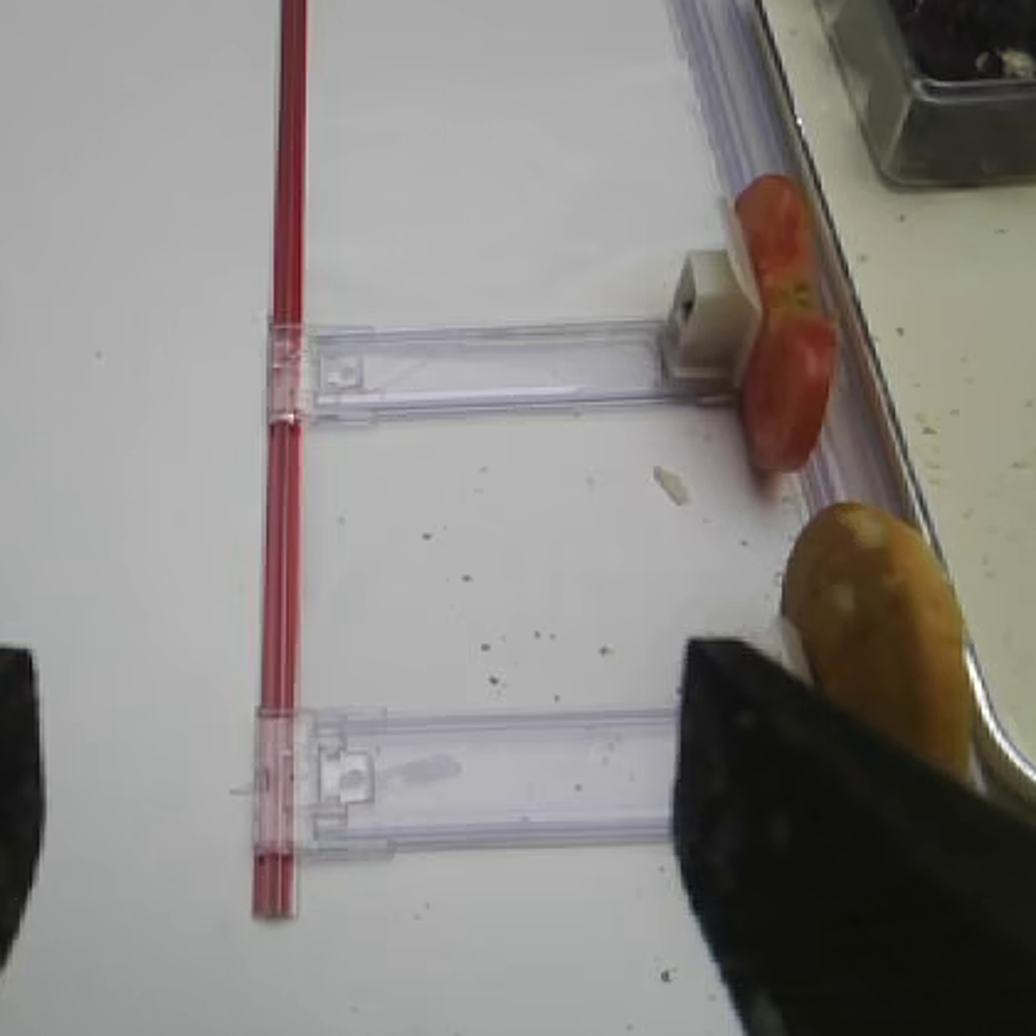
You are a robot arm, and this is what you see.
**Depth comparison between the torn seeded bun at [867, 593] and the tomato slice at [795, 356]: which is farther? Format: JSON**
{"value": "tomato slice"}

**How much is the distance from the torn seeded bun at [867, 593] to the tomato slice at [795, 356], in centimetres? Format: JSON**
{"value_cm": 8.3}

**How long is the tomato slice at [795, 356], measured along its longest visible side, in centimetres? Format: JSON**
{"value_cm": 4.7}

